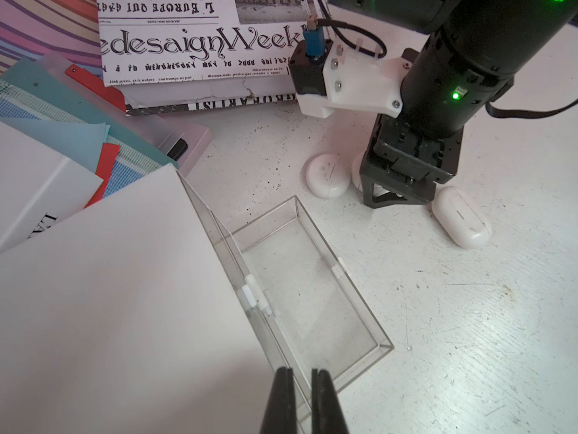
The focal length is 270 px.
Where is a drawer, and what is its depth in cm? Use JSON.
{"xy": [306, 289], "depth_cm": 26.7}
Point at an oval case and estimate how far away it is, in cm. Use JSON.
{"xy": [460, 217], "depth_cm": 27.0}
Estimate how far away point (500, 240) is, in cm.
28.3
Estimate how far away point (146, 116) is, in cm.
30.3
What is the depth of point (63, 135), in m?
0.28
